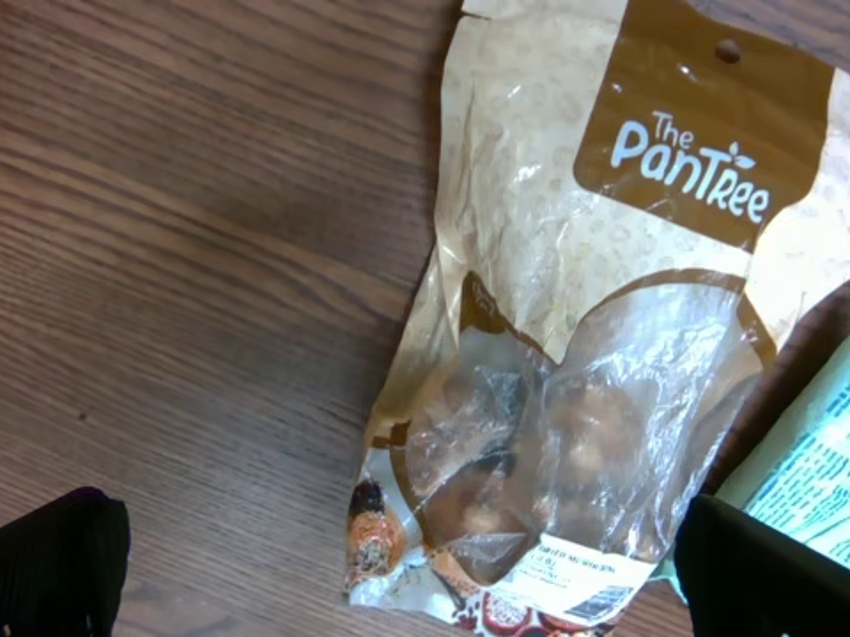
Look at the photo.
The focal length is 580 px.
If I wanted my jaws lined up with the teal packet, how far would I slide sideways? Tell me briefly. Close to 15.0 cm to the right.
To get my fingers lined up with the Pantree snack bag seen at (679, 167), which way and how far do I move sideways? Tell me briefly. 8.0 cm to the right, roughly.
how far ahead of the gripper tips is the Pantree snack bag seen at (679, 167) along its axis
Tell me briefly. Something like 8.9 cm.
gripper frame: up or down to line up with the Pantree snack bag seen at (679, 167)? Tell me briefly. Move up.
